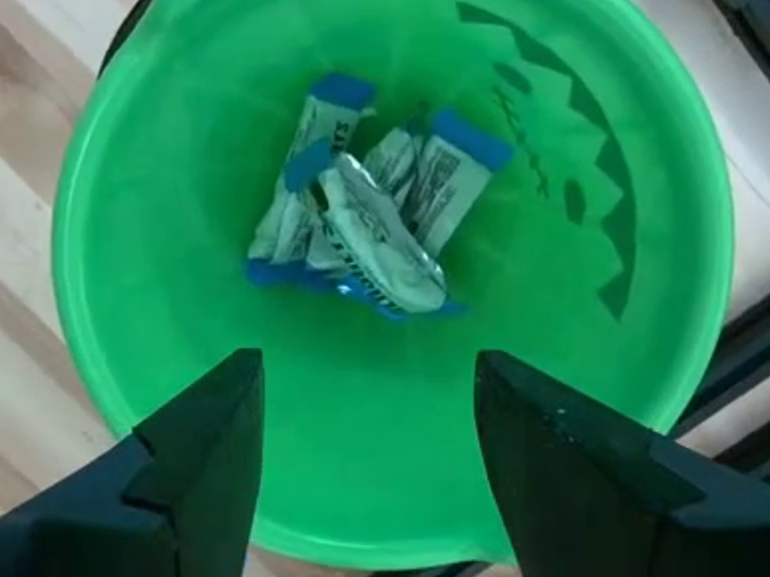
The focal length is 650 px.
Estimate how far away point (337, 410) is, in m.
0.232
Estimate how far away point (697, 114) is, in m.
0.146
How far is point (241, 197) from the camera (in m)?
0.267
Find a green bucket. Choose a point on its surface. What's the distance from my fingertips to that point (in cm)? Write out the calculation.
Where the fingertips would meet: at (387, 387), depth ≈ 10.9 cm
Green bucket: at (450, 10), depth ≈ 17.5 cm
Forward = object depth − fingertip depth = 17.5 − 10.9 = 6.6 cm
Right of the fingertips ≈ 2.4 cm
Down from the fingertips ≈ -9.1 cm
Distance = √(forward² + right² + down²) = √(6.6² + 2.4² + (-9.1)²) = 11.5 cm
